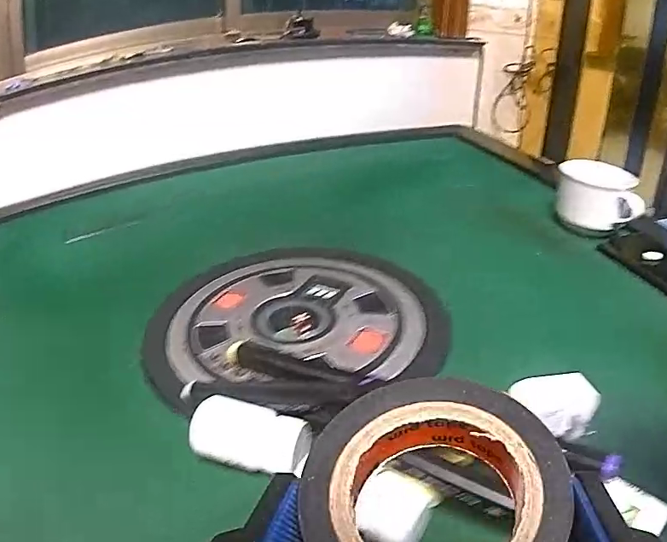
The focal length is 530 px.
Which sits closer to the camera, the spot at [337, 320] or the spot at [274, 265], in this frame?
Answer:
the spot at [337, 320]
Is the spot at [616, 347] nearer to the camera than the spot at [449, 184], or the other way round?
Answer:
the spot at [616, 347]
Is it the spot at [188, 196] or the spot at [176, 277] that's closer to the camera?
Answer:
the spot at [176, 277]
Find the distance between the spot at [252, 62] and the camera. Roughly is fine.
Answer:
1285 mm
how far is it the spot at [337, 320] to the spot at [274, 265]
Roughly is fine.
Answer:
97 mm
